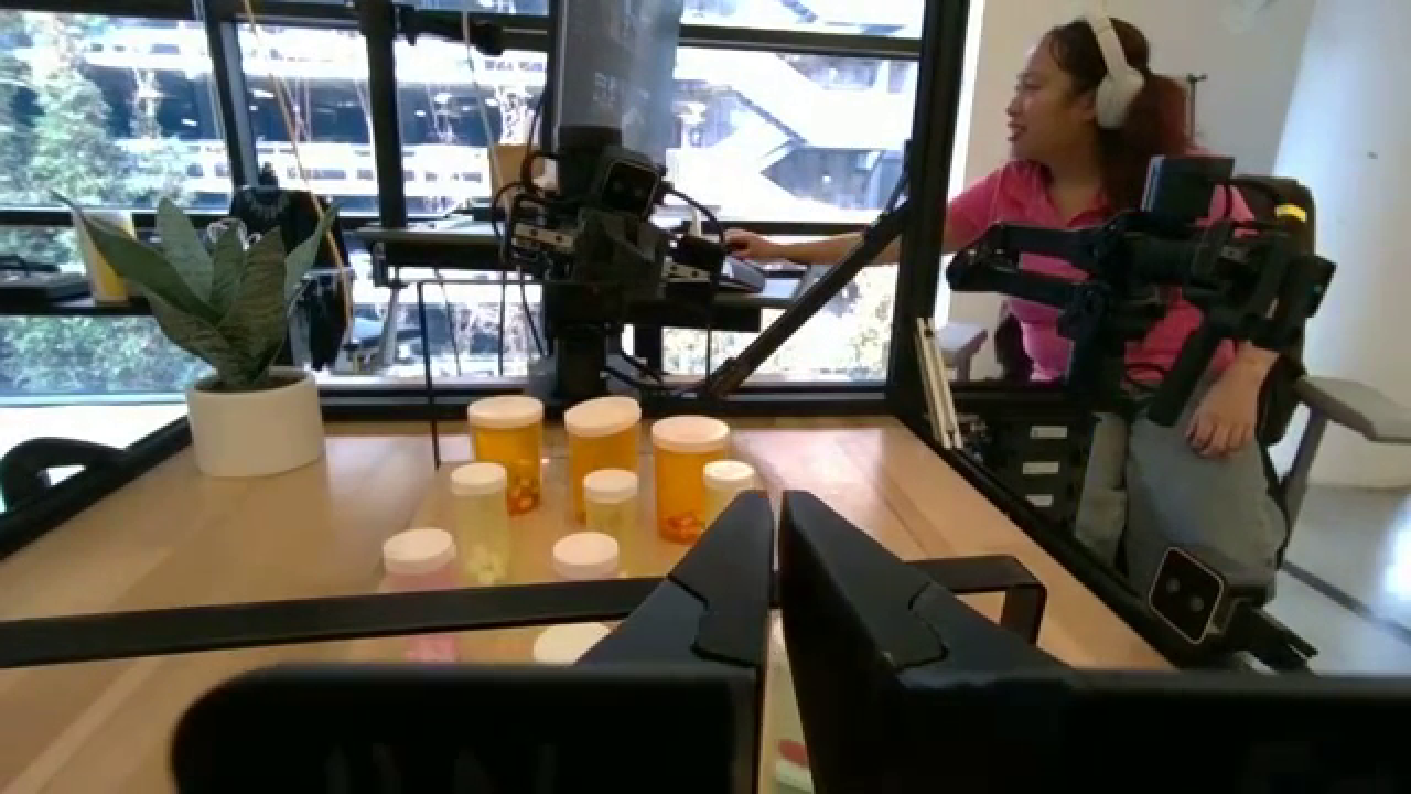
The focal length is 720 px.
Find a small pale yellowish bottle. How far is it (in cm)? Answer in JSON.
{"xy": [481, 477], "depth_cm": 35.7}
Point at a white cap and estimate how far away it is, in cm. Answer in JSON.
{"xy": [419, 552], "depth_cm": 28.0}
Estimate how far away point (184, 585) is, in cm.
43.7
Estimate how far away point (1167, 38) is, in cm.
272.8
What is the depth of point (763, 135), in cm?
320.8
